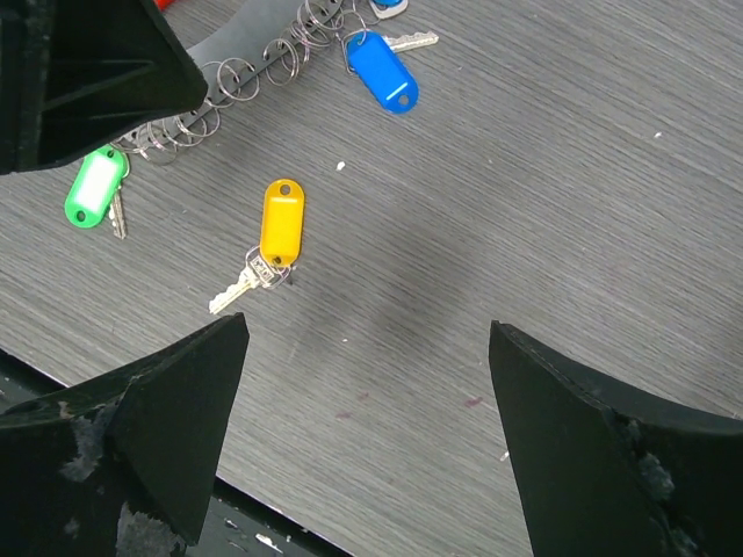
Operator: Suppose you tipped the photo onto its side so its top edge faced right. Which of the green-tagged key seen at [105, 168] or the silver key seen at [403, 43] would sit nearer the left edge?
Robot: the green-tagged key
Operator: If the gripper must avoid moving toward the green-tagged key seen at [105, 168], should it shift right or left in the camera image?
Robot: right
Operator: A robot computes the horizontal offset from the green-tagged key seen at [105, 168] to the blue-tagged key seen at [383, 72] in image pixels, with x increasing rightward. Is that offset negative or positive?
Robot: positive
